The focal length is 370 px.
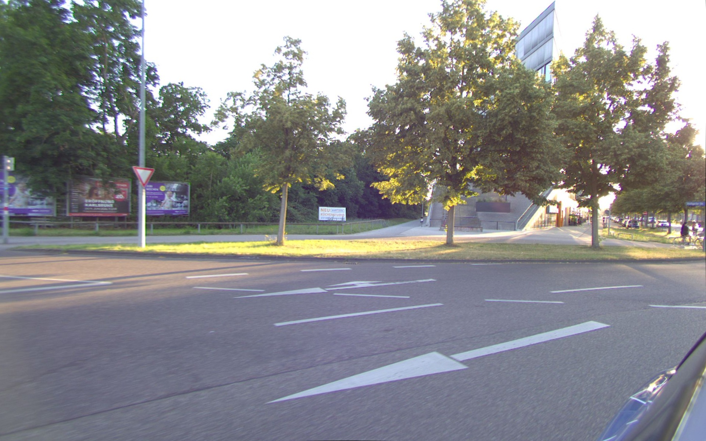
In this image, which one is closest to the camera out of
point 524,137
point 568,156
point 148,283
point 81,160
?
point 148,283

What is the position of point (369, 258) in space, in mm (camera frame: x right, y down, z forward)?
(719, 1386, 12313)

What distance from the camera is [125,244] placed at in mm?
14606

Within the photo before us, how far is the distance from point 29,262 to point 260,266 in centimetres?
642

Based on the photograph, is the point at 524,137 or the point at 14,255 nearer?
the point at 14,255

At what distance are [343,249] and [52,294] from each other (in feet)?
32.7

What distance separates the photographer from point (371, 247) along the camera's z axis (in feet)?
55.5

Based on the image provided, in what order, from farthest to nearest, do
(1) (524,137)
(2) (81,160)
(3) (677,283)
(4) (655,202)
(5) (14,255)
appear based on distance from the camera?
(4) (655,202)
(2) (81,160)
(1) (524,137)
(5) (14,255)
(3) (677,283)

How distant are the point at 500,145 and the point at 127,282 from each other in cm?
1482

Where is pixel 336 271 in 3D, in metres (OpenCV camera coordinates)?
(-0.32, 1.42, 9.71)

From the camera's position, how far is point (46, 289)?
270 inches

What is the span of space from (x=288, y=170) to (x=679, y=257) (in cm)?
1728

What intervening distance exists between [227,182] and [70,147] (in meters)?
11.1

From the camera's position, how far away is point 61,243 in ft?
48.9

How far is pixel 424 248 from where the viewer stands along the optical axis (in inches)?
660

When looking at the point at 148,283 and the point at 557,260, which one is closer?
the point at 148,283

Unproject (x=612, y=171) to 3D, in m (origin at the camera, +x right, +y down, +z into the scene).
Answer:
(13.15, -2.16, 18.17)

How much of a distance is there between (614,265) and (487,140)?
23.4ft

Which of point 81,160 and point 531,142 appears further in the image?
point 81,160

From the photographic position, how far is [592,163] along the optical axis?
21283 millimetres

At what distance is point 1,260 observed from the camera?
34.7ft

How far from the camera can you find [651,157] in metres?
17.2

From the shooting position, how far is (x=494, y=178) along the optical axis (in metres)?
16.8
